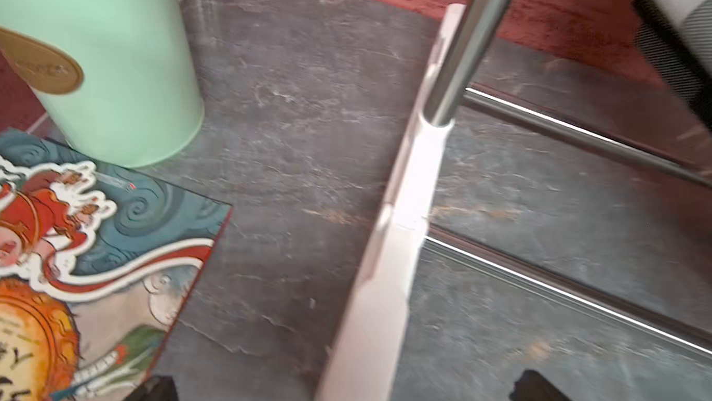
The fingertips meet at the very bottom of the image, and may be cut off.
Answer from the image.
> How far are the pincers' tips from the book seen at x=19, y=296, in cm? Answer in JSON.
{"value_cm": 21.9}
